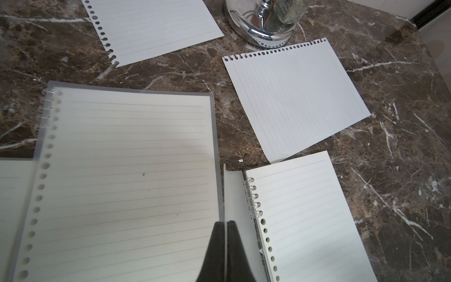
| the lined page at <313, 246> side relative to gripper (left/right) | right |
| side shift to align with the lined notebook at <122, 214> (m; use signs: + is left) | 0.10 |
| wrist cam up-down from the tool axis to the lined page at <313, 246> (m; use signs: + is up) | -0.12 |
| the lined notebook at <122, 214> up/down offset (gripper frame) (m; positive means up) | -0.05 |
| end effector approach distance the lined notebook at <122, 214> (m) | 0.05 |
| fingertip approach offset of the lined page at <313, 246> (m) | 0.06 |
